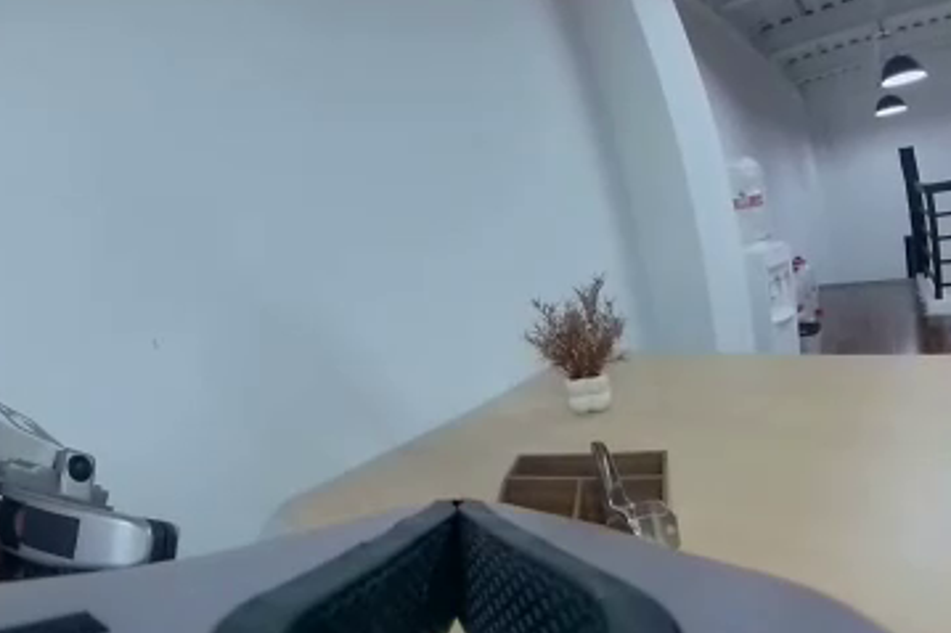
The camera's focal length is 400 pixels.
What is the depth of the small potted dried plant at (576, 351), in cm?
77.6
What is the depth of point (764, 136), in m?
2.717
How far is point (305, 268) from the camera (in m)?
0.763
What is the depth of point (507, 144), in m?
1.055
